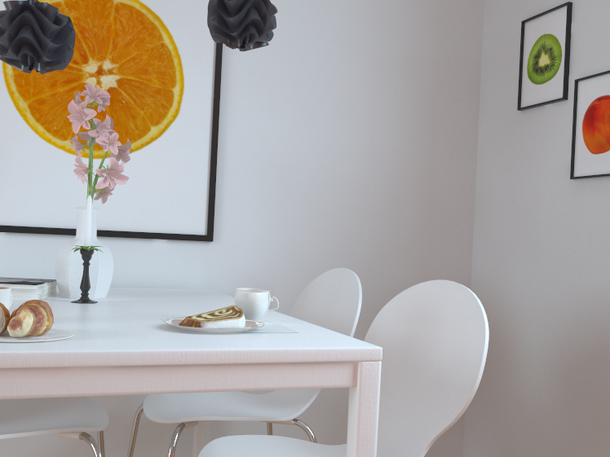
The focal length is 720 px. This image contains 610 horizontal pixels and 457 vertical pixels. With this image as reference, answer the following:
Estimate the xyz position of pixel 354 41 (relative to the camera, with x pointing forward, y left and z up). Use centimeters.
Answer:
(266, -18, 68)

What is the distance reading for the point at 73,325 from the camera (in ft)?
4.46

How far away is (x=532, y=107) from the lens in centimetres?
253

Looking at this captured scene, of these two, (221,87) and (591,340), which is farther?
(221,87)

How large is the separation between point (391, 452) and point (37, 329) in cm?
88

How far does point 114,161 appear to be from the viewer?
1.89 m

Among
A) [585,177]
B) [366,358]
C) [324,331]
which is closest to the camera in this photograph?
[366,358]

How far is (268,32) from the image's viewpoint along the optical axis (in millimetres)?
1797

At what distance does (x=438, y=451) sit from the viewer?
279cm

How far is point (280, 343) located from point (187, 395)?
1.06 meters

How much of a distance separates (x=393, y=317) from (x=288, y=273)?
760mm

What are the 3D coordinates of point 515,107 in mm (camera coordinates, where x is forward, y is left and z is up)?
(2629, -770, 441)

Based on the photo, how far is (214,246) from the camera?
8.10 feet

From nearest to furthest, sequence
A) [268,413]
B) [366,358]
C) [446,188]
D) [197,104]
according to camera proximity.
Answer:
[366,358]
[268,413]
[197,104]
[446,188]

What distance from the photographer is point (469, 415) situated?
2798mm

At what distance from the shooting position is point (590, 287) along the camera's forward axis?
2.23 m

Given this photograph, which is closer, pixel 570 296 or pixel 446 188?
pixel 570 296

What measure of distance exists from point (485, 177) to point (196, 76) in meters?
1.16

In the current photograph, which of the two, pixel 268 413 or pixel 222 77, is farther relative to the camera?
pixel 222 77

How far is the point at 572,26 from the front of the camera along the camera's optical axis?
93.2 inches

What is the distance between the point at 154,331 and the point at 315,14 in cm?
162

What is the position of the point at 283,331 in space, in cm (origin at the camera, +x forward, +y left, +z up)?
(140, 4, -20)

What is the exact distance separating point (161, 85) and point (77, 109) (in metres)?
0.49
